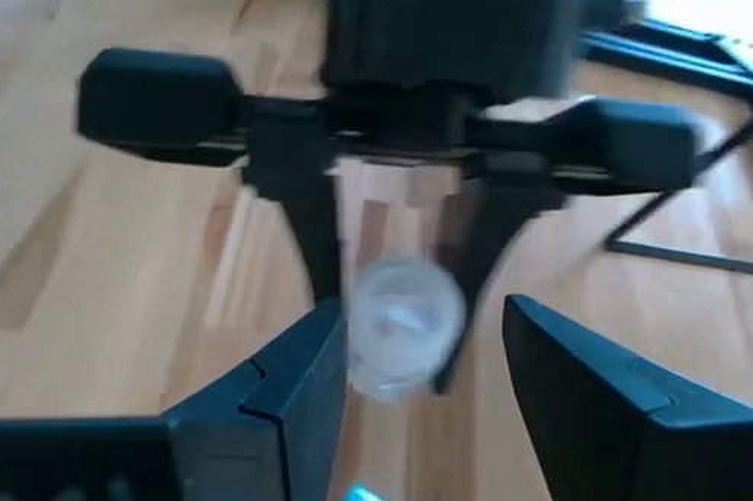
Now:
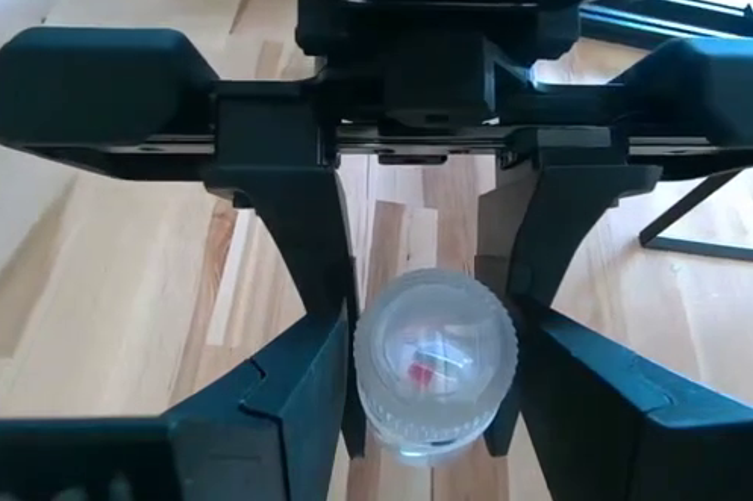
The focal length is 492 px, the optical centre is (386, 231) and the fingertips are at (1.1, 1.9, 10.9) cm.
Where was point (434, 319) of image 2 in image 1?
[403, 296]
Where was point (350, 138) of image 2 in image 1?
[350, 148]
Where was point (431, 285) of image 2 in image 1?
[403, 269]
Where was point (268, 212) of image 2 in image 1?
[287, 200]
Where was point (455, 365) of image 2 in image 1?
[416, 330]
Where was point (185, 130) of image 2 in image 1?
[222, 133]
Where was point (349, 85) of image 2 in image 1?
[351, 110]
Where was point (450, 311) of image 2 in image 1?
[418, 291]
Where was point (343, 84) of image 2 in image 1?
[347, 109]
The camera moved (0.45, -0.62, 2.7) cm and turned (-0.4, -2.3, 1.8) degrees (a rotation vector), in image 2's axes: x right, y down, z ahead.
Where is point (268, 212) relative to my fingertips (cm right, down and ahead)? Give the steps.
Same point in image 1: (287, 200)
Lens distortion: small
With the camera's turn undone = (287, 200) rotated by (0.4, 2.3, -1.8) degrees = (306, 200)
Shift in x = 306 − 268 = 38 px
Pixels from centre = 306 − 386 = -80 px
Depth = (focal length × move right − pixels from centre × move ahead) ÷ shift = (492 × 0.45 − (-80) × 2.7) ÷ 38 = (221.4 − (-216)) ÷ 38 = 437.4 ÷ 38 = 11.5 cm
Right of the camera = (x − centre x) × depth ÷ focal length = (268 − 386) × 11.5 ÷ 492 = -2.8 cm
Down from the camera = (y − centre y) × depth ÷ focal length = (212 − 231) × 11.5 ÷ 492 = -0.4 cm
Offset = (right, down, depth) − fingertips = (-2.8, -0.4, 11.5) − (1.1, 1.9, 10.9) = (-3.9, -2.3, 0.6) cm
Between the fingers? no
